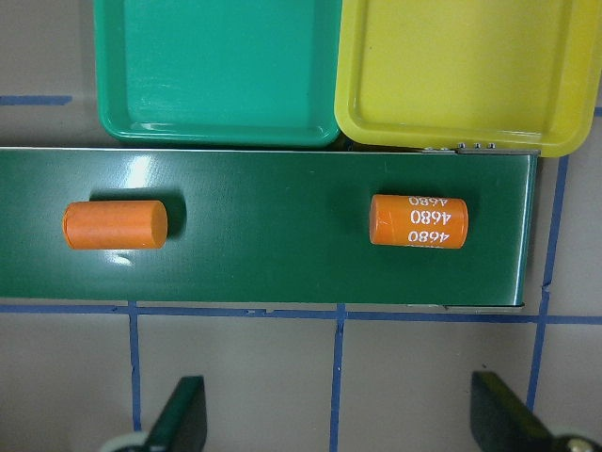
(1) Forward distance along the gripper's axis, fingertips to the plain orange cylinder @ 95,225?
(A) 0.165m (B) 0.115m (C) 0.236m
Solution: (C) 0.236m
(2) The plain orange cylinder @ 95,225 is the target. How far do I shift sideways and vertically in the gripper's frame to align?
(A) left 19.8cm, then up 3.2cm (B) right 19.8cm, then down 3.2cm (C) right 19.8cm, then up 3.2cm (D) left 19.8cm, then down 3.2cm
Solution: (A) left 19.8cm, then up 3.2cm
